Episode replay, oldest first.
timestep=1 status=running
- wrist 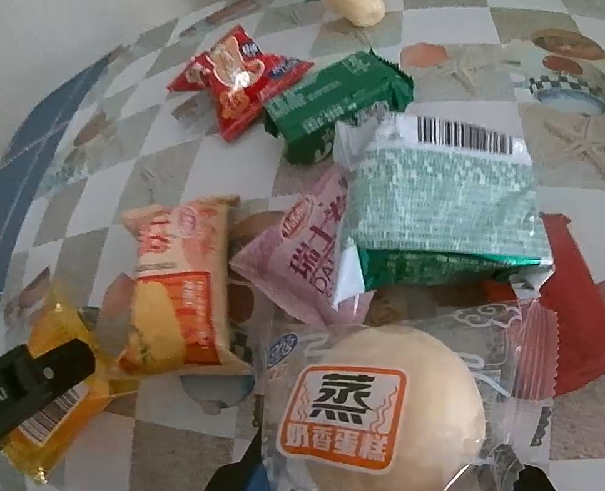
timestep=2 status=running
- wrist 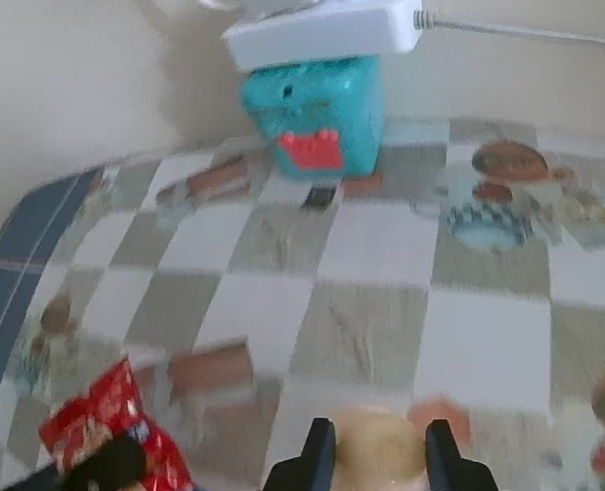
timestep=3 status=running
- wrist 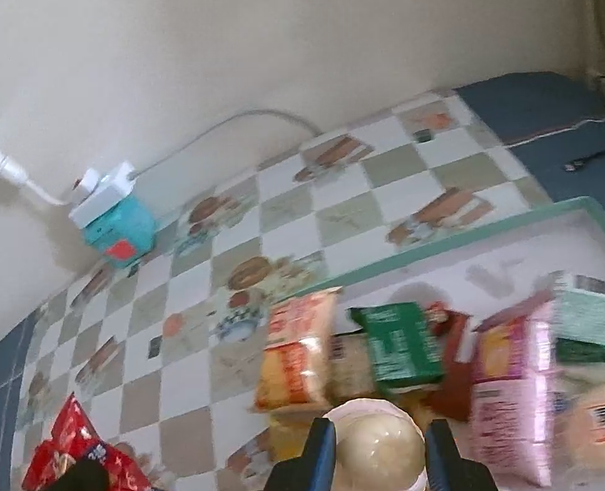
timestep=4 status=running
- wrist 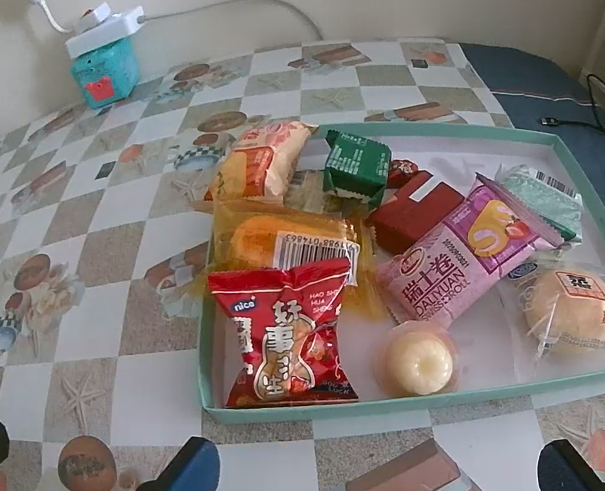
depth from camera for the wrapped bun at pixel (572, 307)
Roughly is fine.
17 cm
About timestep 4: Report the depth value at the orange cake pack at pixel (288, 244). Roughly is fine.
21 cm
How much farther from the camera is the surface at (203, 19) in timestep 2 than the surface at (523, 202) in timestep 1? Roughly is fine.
16 cm
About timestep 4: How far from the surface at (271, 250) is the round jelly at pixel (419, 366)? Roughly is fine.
10 cm
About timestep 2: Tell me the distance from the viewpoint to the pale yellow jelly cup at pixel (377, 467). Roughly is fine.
9 cm
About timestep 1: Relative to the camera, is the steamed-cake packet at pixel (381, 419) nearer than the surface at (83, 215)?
yes
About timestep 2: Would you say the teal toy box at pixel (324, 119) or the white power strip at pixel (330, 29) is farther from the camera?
the teal toy box
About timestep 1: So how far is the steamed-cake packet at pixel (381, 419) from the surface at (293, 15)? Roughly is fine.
35 cm
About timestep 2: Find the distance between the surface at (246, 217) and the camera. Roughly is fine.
28 cm
